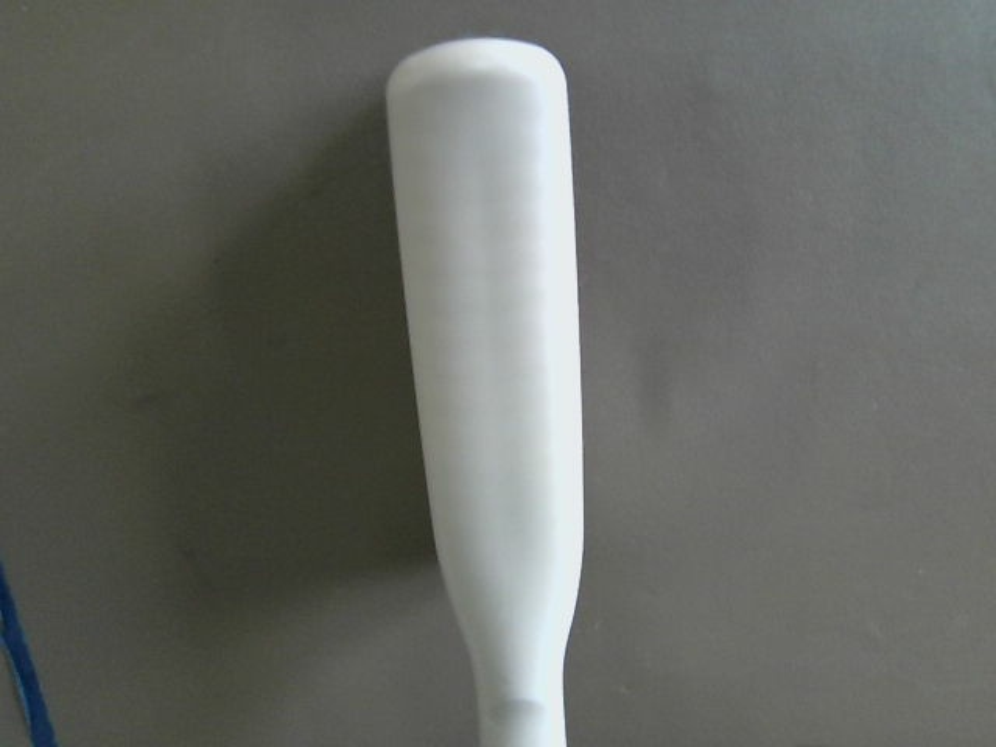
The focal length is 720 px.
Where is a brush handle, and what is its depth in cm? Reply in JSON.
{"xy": [475, 105], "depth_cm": 15.2}
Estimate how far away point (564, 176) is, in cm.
16.4
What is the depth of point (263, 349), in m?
0.23
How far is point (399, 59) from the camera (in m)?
0.20
